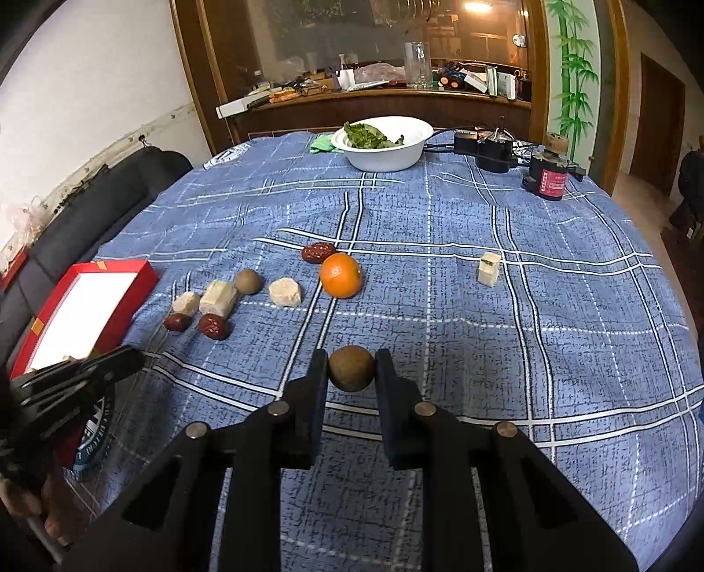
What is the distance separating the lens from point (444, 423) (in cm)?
6.9

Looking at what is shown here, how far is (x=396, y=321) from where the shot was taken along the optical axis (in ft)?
0.572

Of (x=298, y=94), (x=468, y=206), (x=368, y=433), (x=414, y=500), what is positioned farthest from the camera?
(x=298, y=94)

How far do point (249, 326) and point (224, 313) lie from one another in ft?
0.076

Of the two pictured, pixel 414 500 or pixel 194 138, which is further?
pixel 194 138

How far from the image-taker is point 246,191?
361 millimetres

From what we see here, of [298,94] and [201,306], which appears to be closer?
[201,306]

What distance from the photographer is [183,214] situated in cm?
35.6

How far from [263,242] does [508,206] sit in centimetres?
25.7

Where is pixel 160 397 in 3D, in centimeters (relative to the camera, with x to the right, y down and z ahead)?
(-13.7, 7.8, 15.0)

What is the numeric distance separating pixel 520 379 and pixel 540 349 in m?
0.027

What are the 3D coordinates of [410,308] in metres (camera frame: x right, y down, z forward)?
(0.042, 0.012, 0.180)

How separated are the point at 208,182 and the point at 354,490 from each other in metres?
0.517

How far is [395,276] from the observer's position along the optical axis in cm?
20.3

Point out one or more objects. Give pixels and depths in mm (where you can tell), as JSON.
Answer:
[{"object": "brown round fruit", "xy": [350, 368], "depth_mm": 103}, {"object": "red box", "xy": [131, 281]}]

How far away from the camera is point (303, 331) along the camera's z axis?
0.180 metres

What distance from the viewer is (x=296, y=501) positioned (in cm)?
10.3

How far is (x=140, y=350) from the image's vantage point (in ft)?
0.603
